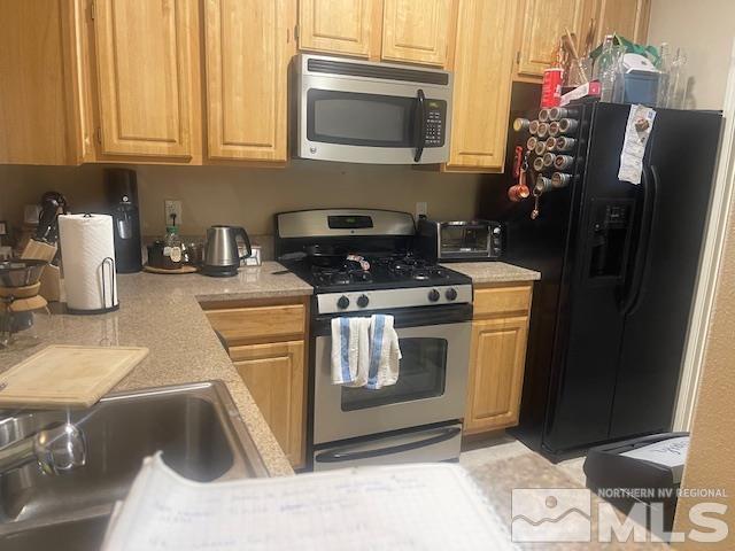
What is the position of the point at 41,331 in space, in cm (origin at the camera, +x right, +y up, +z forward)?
(-86, -15, 140)

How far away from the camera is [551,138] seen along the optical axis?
8.01 feet

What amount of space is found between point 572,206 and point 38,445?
2207 millimetres

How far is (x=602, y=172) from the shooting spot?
7.73 ft

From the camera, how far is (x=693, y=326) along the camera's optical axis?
2.72 metres

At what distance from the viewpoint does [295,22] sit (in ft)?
7.15

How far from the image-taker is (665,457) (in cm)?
132

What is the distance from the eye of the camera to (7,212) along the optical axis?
217 centimetres

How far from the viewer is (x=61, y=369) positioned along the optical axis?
3.67 ft

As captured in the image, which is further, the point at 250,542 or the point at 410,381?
the point at 410,381

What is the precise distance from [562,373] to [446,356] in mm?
573

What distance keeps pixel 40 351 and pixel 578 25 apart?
271cm

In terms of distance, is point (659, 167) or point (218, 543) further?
point (659, 167)

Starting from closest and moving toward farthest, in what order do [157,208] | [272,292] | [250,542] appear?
[250,542]
[272,292]
[157,208]

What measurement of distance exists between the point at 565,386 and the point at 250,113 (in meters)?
1.88

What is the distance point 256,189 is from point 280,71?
607 millimetres

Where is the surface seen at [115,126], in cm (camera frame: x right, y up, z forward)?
(-95, 56, 200)

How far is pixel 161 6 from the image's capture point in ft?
6.51

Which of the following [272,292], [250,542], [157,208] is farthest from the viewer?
[157,208]

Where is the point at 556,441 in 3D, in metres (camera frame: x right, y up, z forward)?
(0.91, -0.80, 2.58)

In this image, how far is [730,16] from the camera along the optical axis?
2.55 metres

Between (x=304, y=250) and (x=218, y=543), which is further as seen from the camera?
(x=304, y=250)

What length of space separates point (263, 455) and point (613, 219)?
6.99 feet
